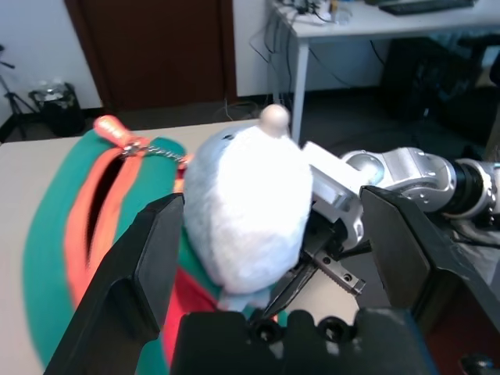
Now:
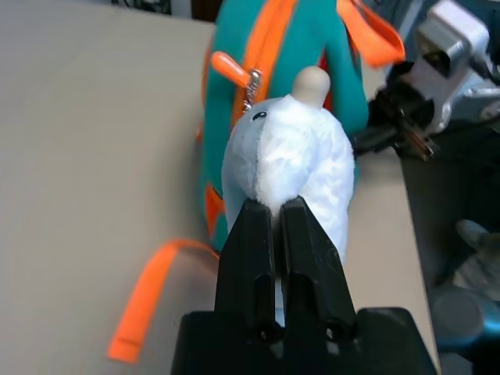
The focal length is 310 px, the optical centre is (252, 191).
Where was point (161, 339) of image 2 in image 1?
out of view
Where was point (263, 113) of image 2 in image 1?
moved
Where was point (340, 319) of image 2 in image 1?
on the gripper
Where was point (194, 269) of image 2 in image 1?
out of view
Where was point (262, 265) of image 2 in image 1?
on the gripper
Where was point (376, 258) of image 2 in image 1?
out of view
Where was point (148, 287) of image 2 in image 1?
out of view
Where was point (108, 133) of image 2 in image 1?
out of view
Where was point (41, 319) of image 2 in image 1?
out of view
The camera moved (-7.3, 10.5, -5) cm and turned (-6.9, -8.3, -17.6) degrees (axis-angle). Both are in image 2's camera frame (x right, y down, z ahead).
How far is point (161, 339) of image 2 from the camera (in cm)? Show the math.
Match in image 1: out of view, so can't triangulate
Estimated depth ≈ 28.6 cm
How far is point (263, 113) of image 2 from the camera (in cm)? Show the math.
Match in image 1: it moved, so can't triangulate
Estimated depth ≈ 12.3 cm
